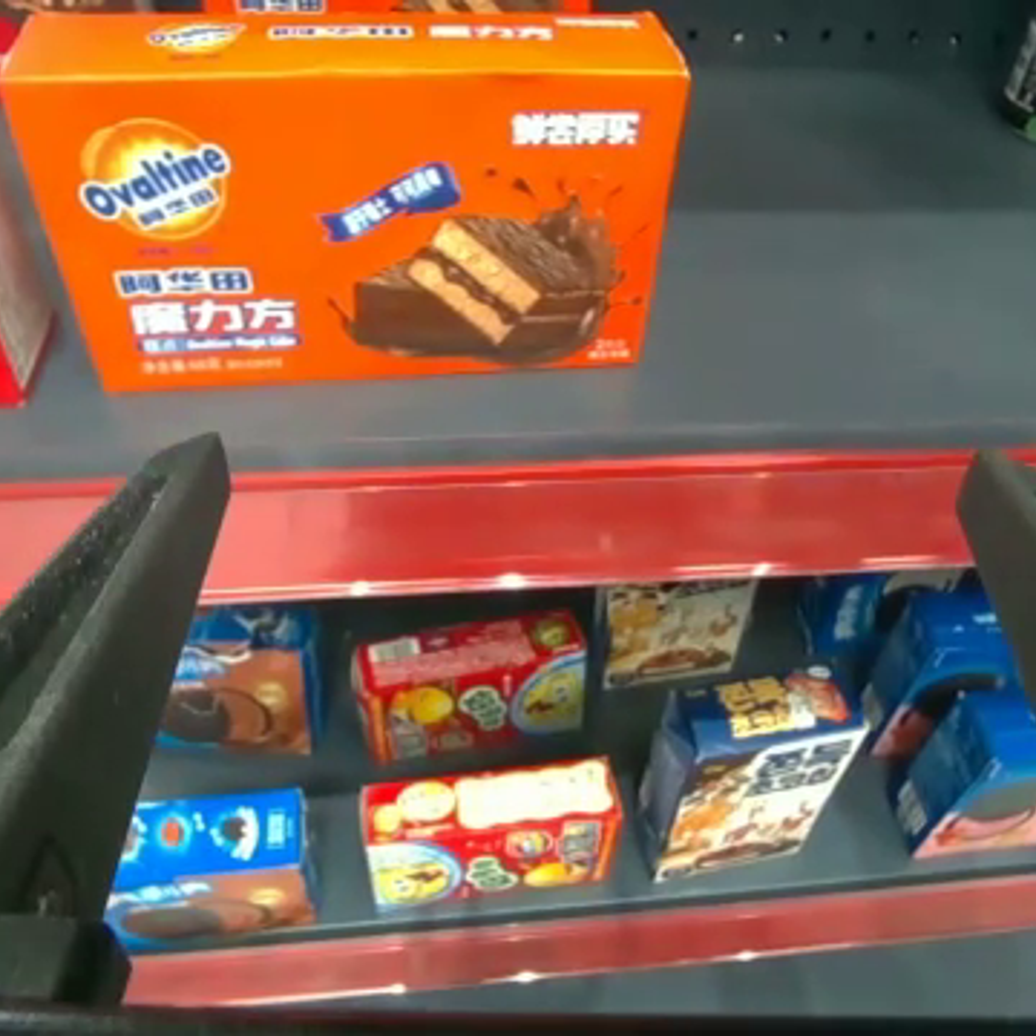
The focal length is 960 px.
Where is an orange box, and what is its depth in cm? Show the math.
Position in the image: (355, 197)
Edges: (38, 202), (666, 202)
Size in pixels = 666 - 38 = 628 px
Real size ≈ 16.4 cm
Distance from the camera = focal length × real size / size in pixels = 960 × 16.4 / 628 = 25.1 cm
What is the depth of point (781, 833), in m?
0.579
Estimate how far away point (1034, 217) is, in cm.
40.7
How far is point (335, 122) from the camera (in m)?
0.234
